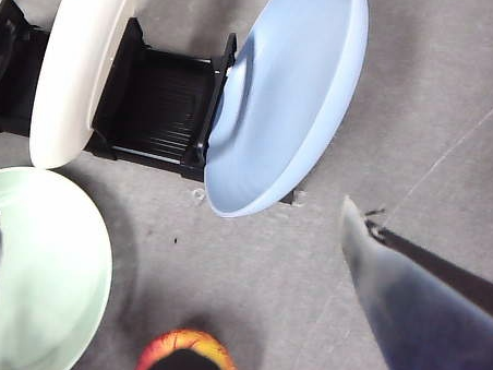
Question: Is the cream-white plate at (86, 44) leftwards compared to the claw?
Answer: Yes.

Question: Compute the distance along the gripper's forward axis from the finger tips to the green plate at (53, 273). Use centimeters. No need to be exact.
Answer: About 24 cm, forward only.

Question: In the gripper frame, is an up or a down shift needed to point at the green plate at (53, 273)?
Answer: It's down.

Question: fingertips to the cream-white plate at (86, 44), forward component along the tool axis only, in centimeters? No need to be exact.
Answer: Roughly 18 cm.

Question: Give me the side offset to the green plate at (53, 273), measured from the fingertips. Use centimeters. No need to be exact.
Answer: 11 cm left or so.

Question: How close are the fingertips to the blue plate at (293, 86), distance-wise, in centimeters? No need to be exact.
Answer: 25 cm, roughly.

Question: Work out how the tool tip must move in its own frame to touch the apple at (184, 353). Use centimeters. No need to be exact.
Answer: The gripper should go 1 cm right, 19 cm down and 14 cm forward.

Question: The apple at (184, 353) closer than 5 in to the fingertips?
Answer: No.

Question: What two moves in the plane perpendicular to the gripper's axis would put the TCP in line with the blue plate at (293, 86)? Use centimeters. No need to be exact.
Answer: You'd move 9 cm right and 3 cm down.

